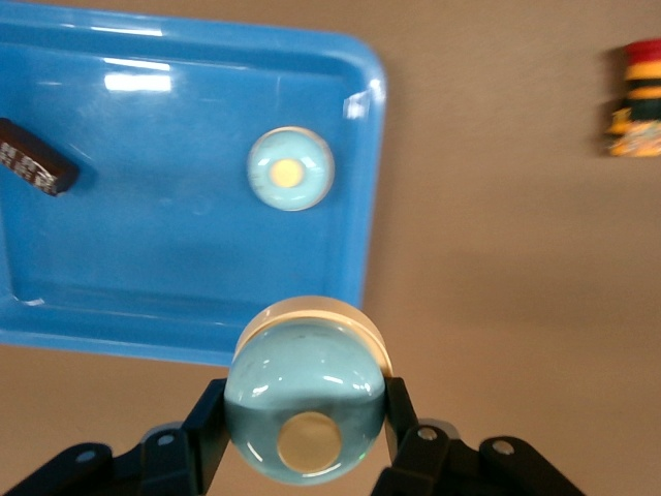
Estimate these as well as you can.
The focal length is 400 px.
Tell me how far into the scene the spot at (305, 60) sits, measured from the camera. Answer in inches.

Roughly 11 inches.

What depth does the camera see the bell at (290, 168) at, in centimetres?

About 27 centimetres from the camera.

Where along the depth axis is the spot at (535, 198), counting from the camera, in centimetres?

It's about 32 centimetres away.

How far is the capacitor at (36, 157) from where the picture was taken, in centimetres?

Approximately 29 centimetres.

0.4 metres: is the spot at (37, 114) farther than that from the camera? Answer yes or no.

no

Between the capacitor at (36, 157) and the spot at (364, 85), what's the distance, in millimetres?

246 millimetres

